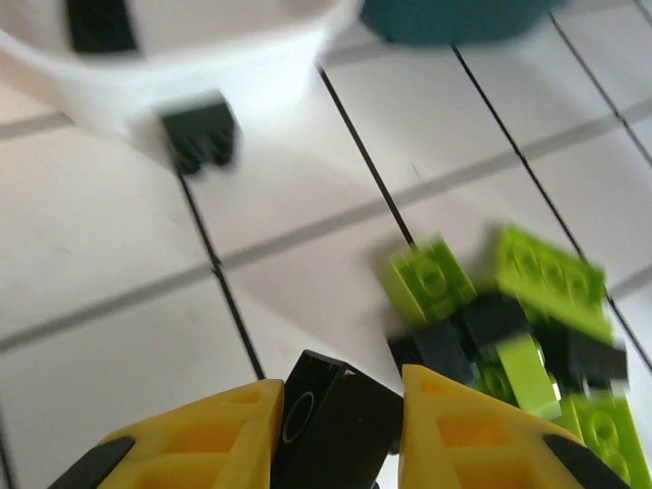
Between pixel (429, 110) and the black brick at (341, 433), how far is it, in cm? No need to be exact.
About 22 cm.

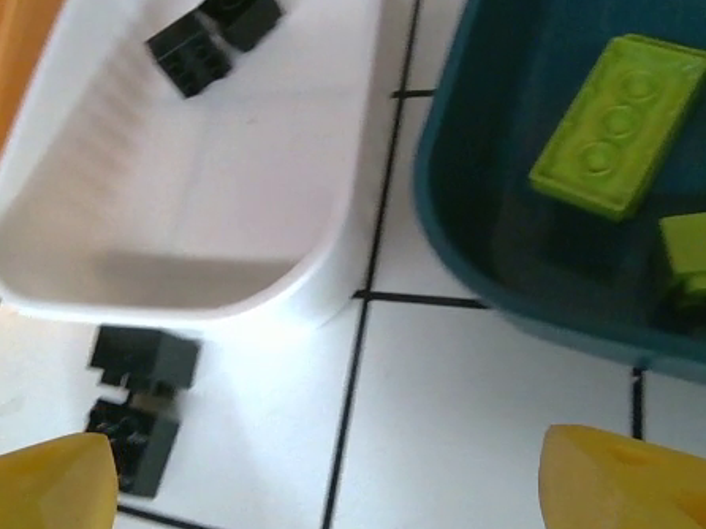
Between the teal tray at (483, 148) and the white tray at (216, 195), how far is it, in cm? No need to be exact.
About 13 cm.

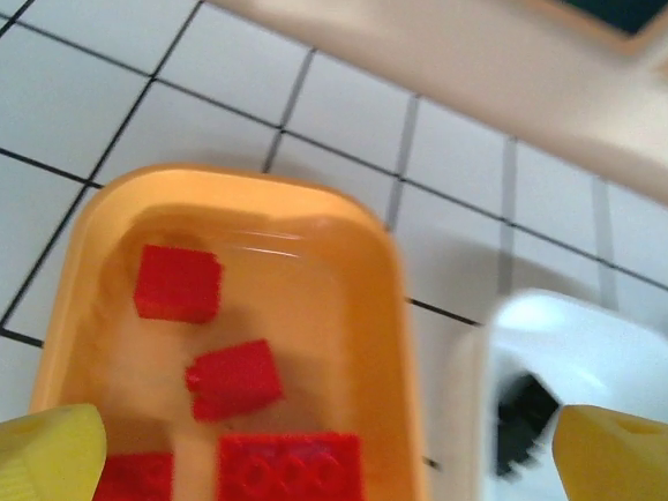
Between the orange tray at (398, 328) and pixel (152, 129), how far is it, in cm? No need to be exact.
About 21 cm.

